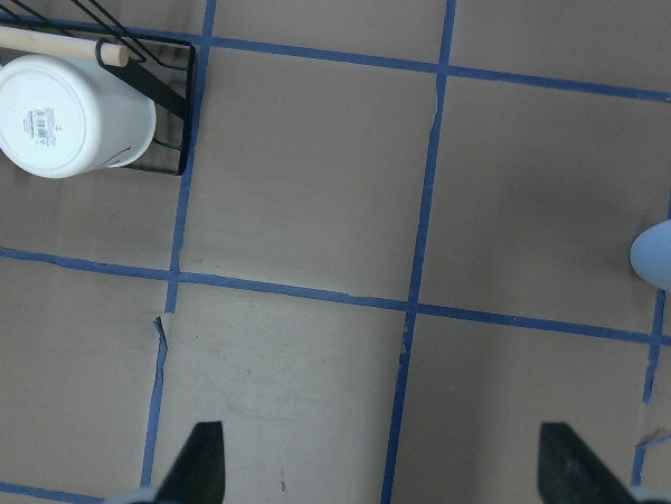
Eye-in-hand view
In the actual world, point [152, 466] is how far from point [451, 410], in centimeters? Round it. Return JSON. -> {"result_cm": 30}
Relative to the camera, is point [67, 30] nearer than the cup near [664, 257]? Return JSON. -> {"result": false}
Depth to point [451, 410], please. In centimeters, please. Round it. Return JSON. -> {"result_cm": 51}
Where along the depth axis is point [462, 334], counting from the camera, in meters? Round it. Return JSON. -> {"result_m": 0.51}
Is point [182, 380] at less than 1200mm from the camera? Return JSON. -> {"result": true}
